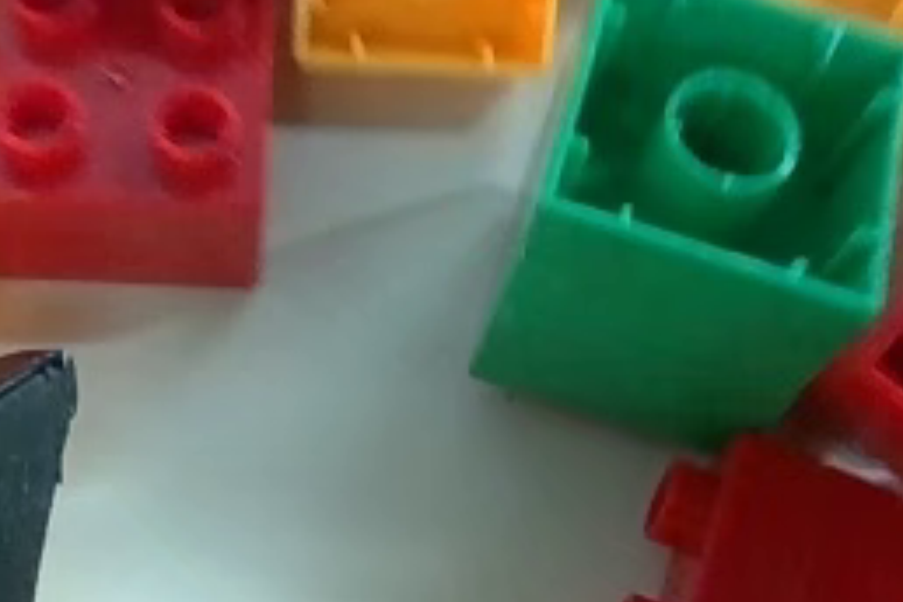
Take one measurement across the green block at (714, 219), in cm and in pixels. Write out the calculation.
Real span ≈ 4.4 cm
Endpoints: (646, 427), (787, 2)
Span in the image = √((787 - 646)² + (427 - 2)²) = 448 px
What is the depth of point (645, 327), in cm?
12.5
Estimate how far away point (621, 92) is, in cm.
13.3
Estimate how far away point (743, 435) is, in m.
0.132
